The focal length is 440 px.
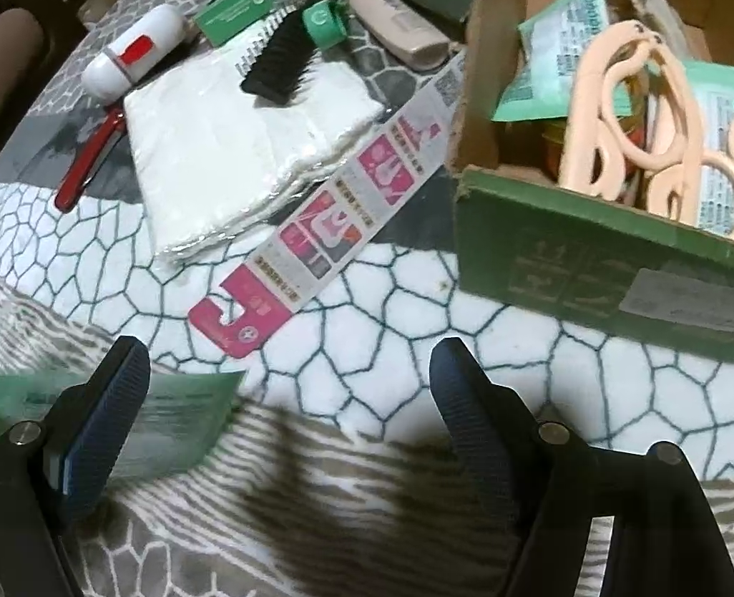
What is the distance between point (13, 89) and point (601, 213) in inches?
40.06

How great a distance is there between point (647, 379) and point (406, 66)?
0.759 feet

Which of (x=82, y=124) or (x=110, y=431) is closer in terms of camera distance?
(x=110, y=431)

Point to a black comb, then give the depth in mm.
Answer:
(280, 61), 239 mm

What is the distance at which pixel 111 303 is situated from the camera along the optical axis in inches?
9.58

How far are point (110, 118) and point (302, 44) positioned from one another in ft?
0.60

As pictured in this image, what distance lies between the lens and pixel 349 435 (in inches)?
7.58

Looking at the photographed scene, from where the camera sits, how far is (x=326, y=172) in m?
0.23

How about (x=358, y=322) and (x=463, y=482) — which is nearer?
(x=463, y=482)

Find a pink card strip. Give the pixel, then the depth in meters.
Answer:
(334, 212), 0.208 meters

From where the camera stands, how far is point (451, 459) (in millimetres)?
180

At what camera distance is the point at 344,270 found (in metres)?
0.22

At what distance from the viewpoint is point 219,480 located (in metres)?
0.19

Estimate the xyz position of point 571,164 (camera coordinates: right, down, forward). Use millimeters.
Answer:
(80, -47, 151)

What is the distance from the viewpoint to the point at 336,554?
0.569 ft

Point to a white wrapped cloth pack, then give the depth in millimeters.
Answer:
[248, 140], 240 millimeters

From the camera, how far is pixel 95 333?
0.781 feet

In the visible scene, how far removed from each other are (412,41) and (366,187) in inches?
4.42

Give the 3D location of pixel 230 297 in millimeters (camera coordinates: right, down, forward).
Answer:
(-62, 0, 198)

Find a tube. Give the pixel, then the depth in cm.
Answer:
(391, 22), 25.2 cm

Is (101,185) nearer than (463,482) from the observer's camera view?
No

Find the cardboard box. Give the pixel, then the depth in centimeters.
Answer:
[649,269], 12.0 centimeters
